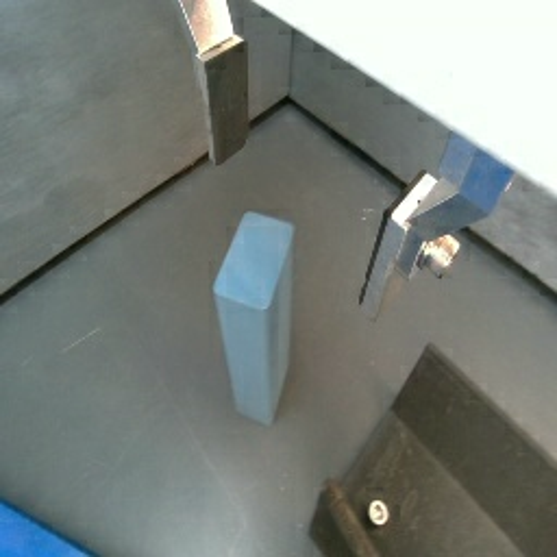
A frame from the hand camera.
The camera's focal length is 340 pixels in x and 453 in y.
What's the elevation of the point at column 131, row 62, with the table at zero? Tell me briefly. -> It's 70 mm up.
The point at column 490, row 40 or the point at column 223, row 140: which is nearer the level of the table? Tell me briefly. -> The point at column 223, row 140 is lower.
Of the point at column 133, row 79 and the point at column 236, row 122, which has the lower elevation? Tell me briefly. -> It's the point at column 133, row 79.
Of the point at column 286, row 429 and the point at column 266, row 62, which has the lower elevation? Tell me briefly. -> The point at column 286, row 429 is lower.
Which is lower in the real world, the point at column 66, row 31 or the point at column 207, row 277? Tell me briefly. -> It's the point at column 207, row 277.
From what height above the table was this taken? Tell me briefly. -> It's 217 mm up.
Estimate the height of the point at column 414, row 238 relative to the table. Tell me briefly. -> Its height is 140 mm.
